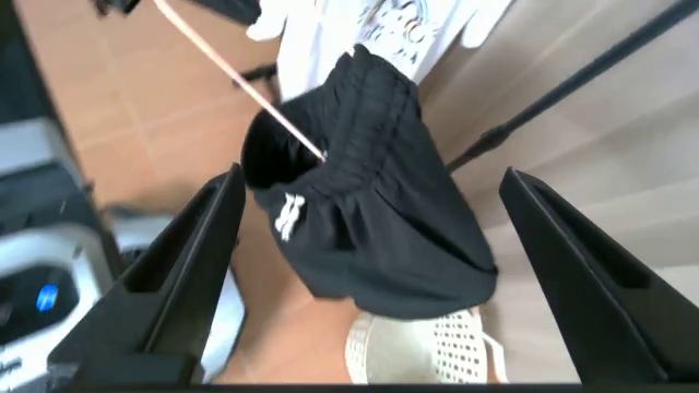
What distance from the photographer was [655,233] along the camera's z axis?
0.66 m

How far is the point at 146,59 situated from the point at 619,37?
140.9 centimetres

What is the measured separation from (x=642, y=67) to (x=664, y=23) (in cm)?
23.2

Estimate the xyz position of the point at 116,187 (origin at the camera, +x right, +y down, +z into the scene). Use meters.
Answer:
(-0.765, -0.044, 1.156)

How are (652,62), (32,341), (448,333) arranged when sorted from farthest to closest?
(448,333), (652,62), (32,341)

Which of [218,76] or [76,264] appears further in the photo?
[218,76]

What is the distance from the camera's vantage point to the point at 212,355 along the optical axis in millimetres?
910

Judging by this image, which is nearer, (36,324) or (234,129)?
(36,324)

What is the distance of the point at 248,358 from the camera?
1144mm

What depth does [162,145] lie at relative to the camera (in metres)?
1.23

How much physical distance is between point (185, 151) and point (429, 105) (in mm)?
859

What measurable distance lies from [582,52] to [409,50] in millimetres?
349

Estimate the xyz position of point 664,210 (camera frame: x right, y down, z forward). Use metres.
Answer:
(0.569, 0.017, 0.629)

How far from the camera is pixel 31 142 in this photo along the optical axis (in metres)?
0.38

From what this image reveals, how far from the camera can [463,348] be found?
1.13 meters

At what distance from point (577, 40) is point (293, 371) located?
3.874ft

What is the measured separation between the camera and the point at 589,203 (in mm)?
755

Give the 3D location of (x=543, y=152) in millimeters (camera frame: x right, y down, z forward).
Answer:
(453, -112, 817)

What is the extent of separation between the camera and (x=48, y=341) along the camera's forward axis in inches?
13.74

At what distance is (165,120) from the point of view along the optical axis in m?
1.25

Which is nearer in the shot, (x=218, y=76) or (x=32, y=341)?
(x=32, y=341)

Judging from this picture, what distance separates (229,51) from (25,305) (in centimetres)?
125.8

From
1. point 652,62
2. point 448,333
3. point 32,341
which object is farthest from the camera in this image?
point 448,333
